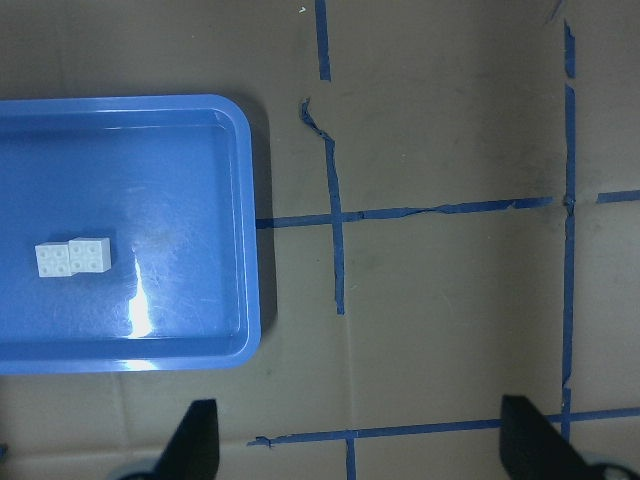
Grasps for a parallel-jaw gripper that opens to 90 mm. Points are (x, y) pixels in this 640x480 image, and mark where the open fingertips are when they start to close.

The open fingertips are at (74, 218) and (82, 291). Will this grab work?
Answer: Yes

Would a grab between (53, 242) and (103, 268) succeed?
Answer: No

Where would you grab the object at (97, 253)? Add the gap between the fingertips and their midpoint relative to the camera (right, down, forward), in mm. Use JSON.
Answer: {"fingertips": [[73, 228], [83, 281]], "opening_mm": 55, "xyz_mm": [-251, 19, 469]}

